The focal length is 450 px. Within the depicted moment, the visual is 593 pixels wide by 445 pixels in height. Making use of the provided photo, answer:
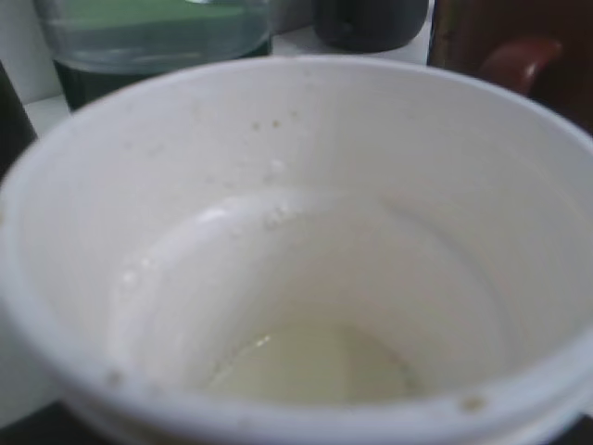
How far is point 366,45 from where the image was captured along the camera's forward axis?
341mm

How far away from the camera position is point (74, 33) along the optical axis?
4.15 inches

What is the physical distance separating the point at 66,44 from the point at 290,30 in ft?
1.069

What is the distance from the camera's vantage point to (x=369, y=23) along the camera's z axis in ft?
1.077

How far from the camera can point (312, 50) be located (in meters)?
0.358

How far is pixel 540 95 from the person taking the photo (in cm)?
15.2

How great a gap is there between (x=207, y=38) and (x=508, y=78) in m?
0.087

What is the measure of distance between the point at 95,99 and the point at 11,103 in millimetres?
110

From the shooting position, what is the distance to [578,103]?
148 mm

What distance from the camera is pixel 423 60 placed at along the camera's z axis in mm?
332

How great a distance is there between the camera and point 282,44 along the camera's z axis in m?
0.375

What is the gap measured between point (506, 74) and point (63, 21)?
11.9 centimetres

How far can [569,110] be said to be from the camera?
0.150 meters

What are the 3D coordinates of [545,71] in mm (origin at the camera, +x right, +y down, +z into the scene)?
(80, -44, 148)

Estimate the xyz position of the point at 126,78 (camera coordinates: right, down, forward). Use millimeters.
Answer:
(-39, -29, 104)

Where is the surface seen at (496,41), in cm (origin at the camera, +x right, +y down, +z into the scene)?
(6.9, -5.7, 15.9)
